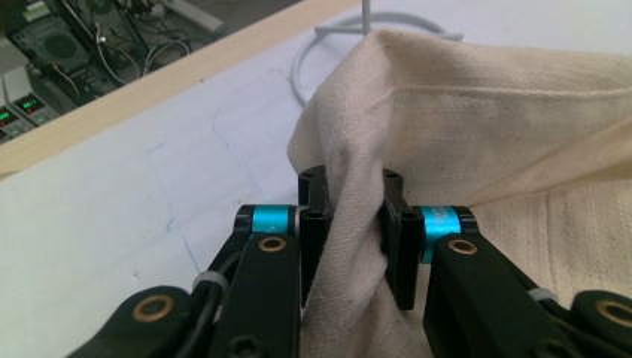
I'm checking: the surface at x=118, y=269 further than 10 centimetres from the camera?
A) Yes
B) No
-> A) Yes
camera to the grey boxes located at x=21, y=112 distance pls
A) 115.1 centimetres
B) 179.4 centimetres
C) 279.8 centimetres
-> A) 115.1 centimetres
depth of the plain cream cloth bag located at x=449, y=134
A) 26.1 centimetres
B) 53.6 centimetres
C) 12.7 centimetres
-> C) 12.7 centimetres
How much depth separates the surface at x=333, y=231 from the surface at x=280, y=67?
A) 18.8 centimetres
B) 34.6 centimetres
-> A) 18.8 centimetres
How far into the scene is the surface at x=26, y=91, counting from the camera?
A) 219.9 centimetres
B) 59.0 centimetres
C) 424.6 centimetres
D) 113.9 centimetres
-> D) 113.9 centimetres
Which one is less deep in the scene, the surface at x=506, y=115 or the surface at x=261, y=123?
A) the surface at x=506, y=115
B) the surface at x=261, y=123
-> A) the surface at x=506, y=115
Find the distance between the surface at x=88, y=305 and the camera.
A) 18.3 centimetres
B) 10.7 centimetres
-> A) 18.3 centimetres
Please determine how far apart the plain cream cloth bag located at x=449, y=134 and the surface at x=26, y=91 are.
A) 82.0 centimetres
B) 150.9 centimetres
-> B) 150.9 centimetres
